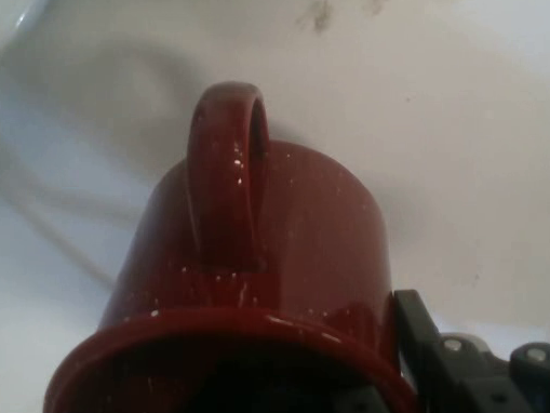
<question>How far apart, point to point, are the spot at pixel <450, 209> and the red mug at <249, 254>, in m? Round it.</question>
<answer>0.15 m</answer>
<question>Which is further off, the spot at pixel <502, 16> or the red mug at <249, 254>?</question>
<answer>the spot at pixel <502, 16></answer>
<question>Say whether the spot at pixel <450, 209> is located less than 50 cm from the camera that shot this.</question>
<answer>yes</answer>
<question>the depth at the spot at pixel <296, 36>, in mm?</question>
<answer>241 mm</answer>
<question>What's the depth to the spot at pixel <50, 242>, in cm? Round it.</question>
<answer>28 cm</answer>
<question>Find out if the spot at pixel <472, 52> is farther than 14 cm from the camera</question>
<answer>yes</answer>
